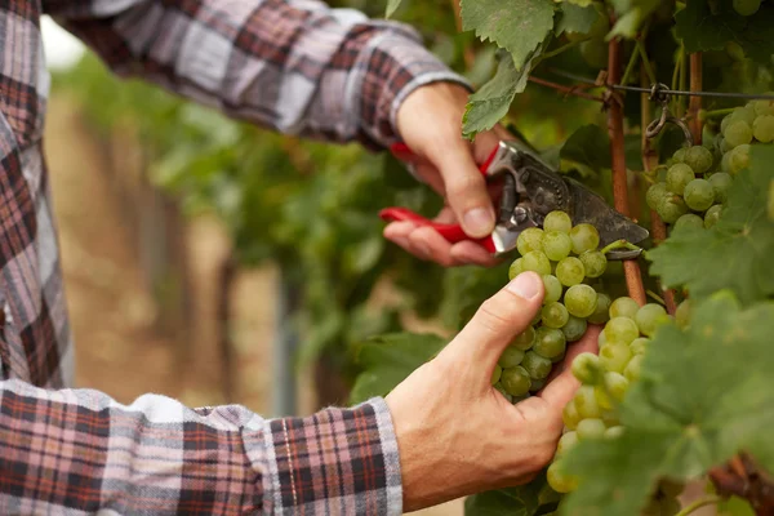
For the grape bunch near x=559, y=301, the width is 6.9 centimetres.
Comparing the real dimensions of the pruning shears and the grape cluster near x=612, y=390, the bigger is the pruning shears.
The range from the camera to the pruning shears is 103.5 centimetres.
